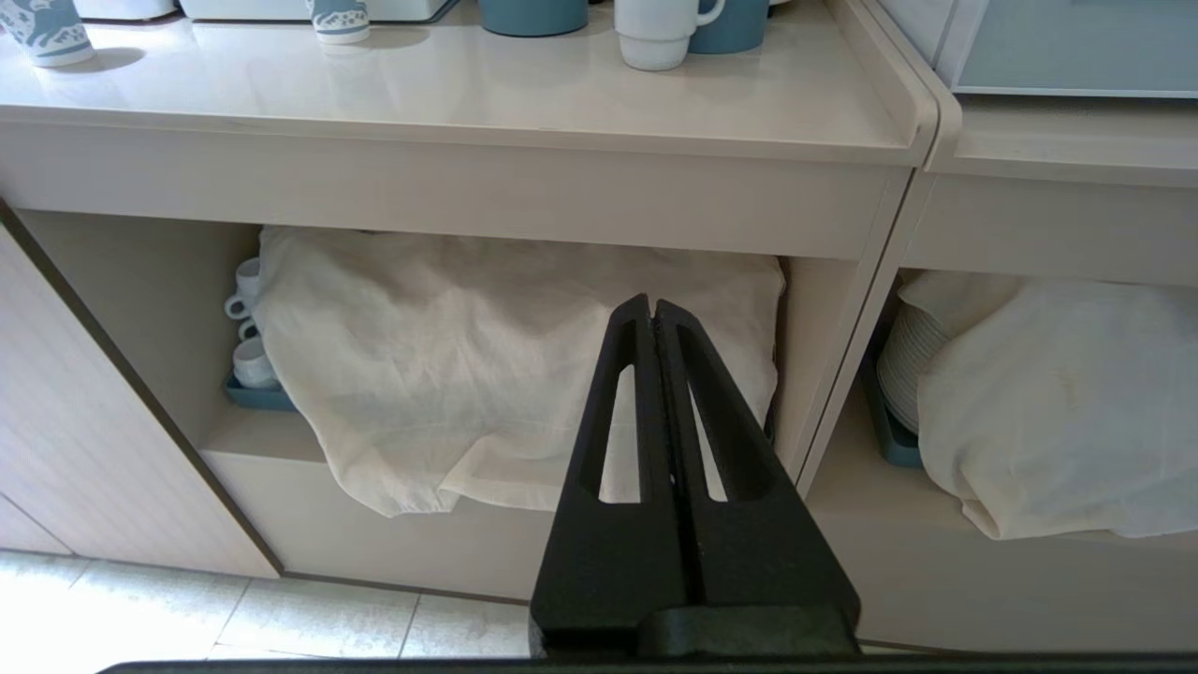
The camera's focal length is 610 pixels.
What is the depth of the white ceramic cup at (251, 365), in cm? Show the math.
Physical size: about 7.2 cm
Edge pixels: (242, 342), (260, 388)
Apparent size = sqrt((260 - 242)^2 + (388 - 342)^2) = 49 px
Distance from the camera = focal length * physical size / apparent size = 610 * 7.2 / 49 = 89.6 cm
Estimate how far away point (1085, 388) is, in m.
0.690
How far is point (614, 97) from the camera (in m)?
0.512
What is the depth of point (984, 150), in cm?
44.3
